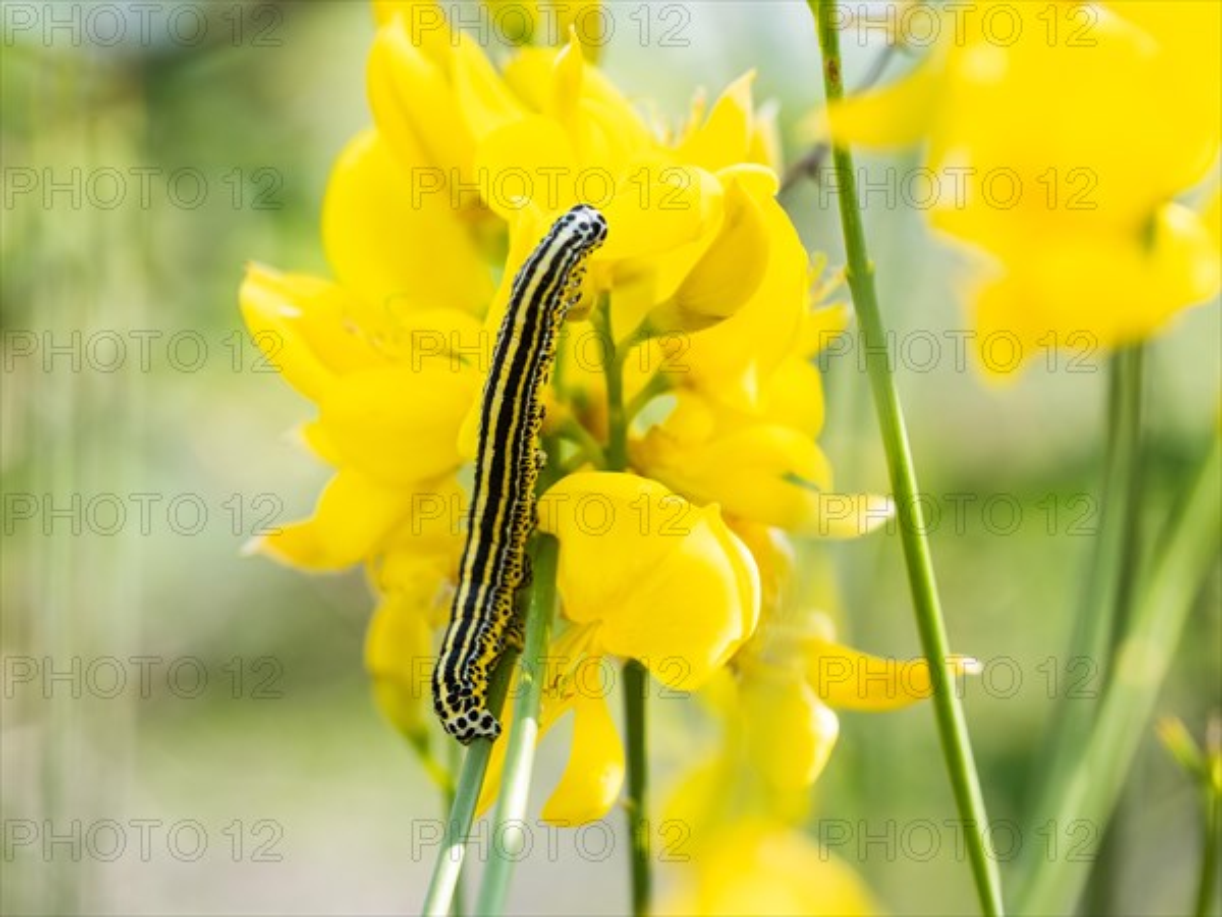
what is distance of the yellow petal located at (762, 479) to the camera 20.6 centimetres
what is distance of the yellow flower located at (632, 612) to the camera 19.3 centimetres
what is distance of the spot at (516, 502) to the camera 19.6 centimetres
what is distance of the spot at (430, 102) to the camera 20.8 centimetres
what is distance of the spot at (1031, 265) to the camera 16.9 centimetres
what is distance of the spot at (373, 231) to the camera 22.0 centimetres
